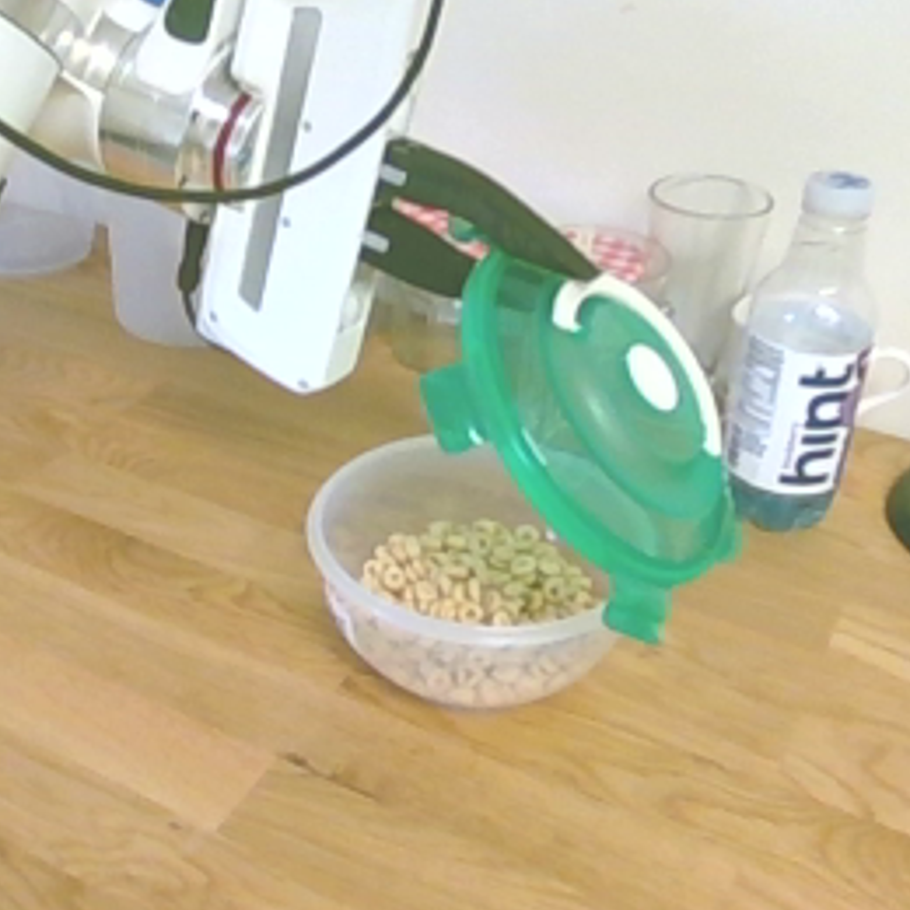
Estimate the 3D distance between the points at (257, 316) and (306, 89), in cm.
11.0
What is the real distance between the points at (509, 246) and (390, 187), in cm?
5.8
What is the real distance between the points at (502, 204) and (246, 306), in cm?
13.4
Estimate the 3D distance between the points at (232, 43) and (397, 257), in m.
0.11
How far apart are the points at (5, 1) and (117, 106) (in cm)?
7.6
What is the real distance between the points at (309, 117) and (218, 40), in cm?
5.0
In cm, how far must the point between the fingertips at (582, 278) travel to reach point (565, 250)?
1.5
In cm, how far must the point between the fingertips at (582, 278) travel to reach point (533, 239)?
2.6
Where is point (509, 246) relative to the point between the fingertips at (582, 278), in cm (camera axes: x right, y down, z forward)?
-3.0, -1.3, 0.1
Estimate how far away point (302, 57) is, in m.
0.57
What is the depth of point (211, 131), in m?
0.59
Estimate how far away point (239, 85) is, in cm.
58.6
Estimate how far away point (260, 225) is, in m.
0.61
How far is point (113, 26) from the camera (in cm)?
59.9
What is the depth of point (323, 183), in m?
0.58
